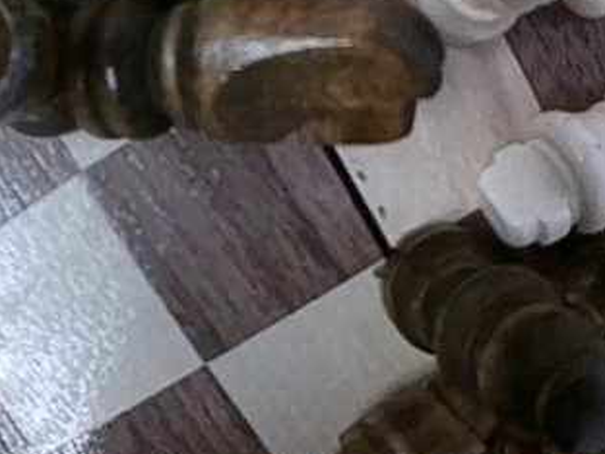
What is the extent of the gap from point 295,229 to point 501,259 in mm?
26

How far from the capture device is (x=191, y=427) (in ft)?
0.292

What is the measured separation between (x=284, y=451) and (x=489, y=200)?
45mm

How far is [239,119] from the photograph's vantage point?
6.4cm

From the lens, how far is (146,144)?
0.267ft

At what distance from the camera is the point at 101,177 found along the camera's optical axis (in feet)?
0.268

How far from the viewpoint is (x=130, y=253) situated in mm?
84

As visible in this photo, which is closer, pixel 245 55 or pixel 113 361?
pixel 245 55

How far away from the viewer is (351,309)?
8.8cm

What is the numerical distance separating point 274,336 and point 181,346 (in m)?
0.013

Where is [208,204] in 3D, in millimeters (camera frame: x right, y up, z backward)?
(-12, 3, -84)

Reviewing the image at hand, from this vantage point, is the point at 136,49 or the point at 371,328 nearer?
the point at 136,49

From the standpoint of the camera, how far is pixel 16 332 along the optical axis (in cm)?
8.4

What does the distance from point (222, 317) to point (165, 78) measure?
0.117 ft

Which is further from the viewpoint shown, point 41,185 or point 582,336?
point 41,185

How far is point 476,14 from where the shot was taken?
7.3 cm

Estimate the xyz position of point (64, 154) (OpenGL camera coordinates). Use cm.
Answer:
(-3.1, 0.9, -8.1)

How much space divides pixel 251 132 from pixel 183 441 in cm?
4.8

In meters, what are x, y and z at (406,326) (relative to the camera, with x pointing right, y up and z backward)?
(0.013, -0.012, -0.080)

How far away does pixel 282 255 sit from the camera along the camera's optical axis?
8.6 centimetres

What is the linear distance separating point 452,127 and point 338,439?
4.6cm
